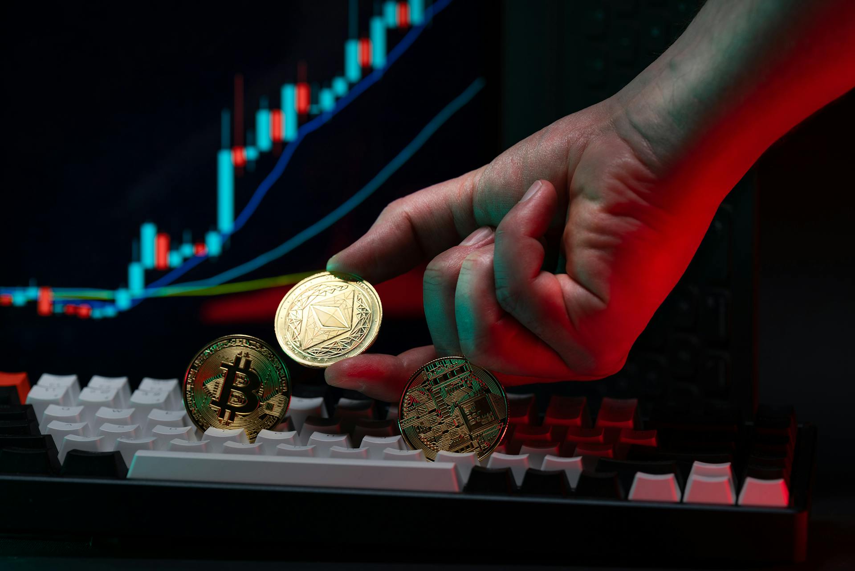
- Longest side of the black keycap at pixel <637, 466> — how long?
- 30mm, roughly.
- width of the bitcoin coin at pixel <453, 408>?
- 41mm or so.
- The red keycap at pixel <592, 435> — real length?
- close to 20mm
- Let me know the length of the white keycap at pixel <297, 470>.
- I'd say 111mm.
